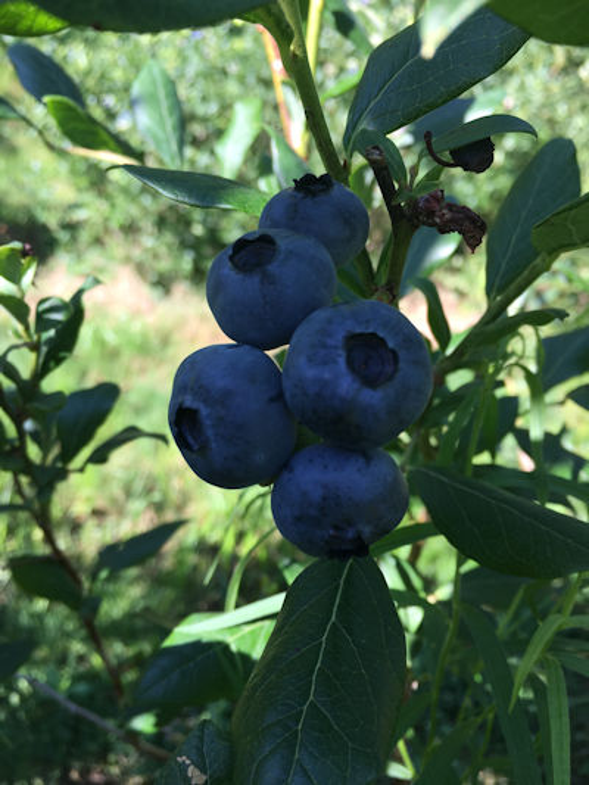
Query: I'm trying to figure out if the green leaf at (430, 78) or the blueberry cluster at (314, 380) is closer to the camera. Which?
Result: blueberry cluster
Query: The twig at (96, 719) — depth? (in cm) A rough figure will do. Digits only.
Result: 27
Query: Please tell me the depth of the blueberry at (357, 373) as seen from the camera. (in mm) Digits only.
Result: 126
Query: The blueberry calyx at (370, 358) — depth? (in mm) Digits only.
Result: 127
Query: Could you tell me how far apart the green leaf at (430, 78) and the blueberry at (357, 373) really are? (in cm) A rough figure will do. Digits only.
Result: 5
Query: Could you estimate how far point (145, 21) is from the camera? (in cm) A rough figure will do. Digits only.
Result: 10
